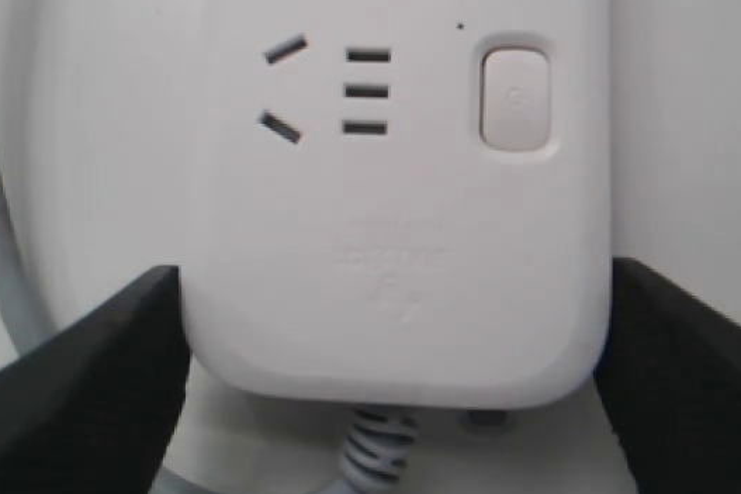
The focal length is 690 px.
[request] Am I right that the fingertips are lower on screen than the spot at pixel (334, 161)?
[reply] yes
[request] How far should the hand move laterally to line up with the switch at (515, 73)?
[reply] 0.8 in right
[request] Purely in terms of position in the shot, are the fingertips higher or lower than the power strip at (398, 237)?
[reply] lower
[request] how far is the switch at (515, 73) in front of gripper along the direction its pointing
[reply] roughly 0.4 in
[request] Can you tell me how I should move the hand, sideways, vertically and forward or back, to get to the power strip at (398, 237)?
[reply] 0.0 in right; 0.8 in up; 0.1 in back
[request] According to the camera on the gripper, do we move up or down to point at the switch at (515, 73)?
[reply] up
